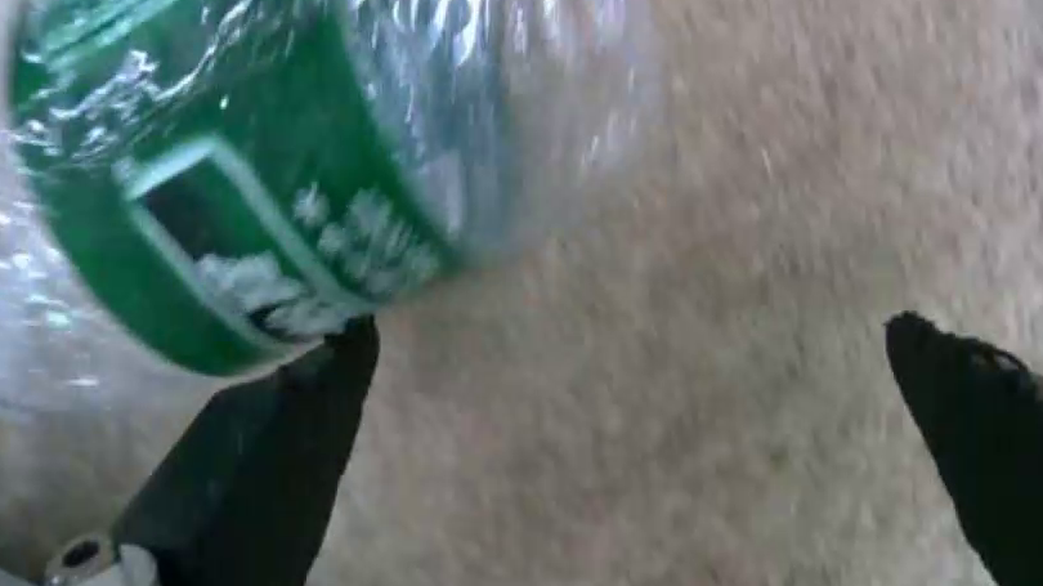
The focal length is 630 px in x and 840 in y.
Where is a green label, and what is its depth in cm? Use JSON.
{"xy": [213, 171], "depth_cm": 8.7}
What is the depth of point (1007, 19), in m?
0.127
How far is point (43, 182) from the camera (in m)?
0.089
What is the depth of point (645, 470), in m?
0.148
